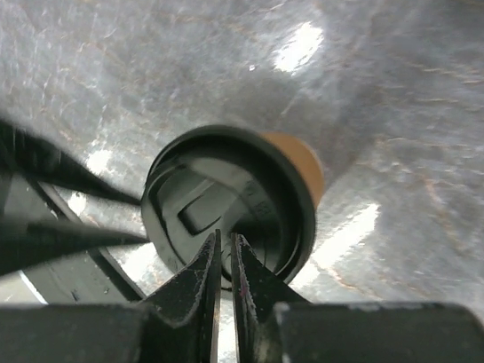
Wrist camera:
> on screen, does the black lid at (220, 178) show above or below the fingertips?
above
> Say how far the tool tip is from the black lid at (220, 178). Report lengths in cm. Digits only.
2.7
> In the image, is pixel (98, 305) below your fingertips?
yes
